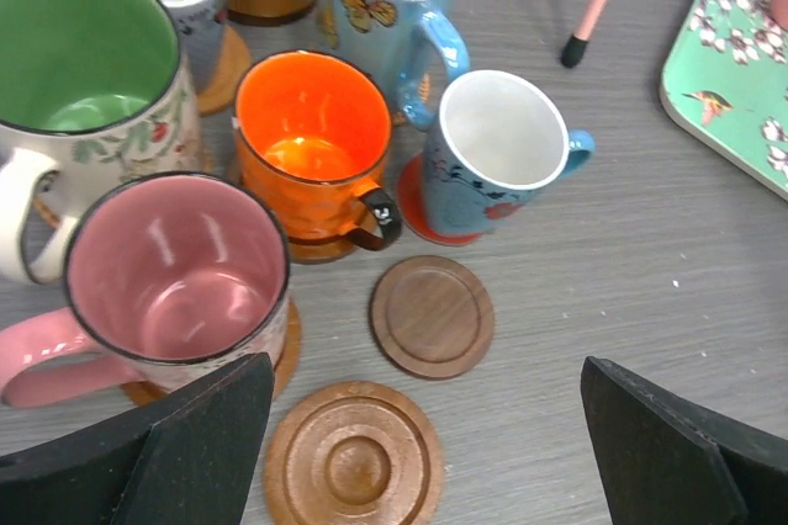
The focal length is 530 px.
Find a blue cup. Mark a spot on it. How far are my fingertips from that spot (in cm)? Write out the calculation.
Where the fingertips would meet: at (423, 363), depth ≈ 14.9 cm
Blue cup: at (502, 148), depth ≈ 35.7 cm
Ahead = object depth − fingertip depth = 35.7 − 14.9 = 20.8 cm
Right of the fingertips ≈ 4.8 cm
Down from the fingertips ≈ -11.8 cm
Total distance = √(ahead² + right² + down²) = √(20.8² + 4.8² + (-11.8)²) = 24.4 cm
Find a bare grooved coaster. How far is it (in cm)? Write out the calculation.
Location: (429, 302)
Opposite edges: (370, 317), (493, 317)
Span in pixels = 493 − 370 = 123 px
Real span ≈ 8.8 cm
Distance = focal length × real span / span in pixels = 530 × 8.8 / 123 = 37.9 cm
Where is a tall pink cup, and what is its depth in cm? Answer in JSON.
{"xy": [175, 280], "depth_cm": 30.5}
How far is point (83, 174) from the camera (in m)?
0.26
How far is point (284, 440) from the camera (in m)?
0.32
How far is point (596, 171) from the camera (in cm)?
46.2
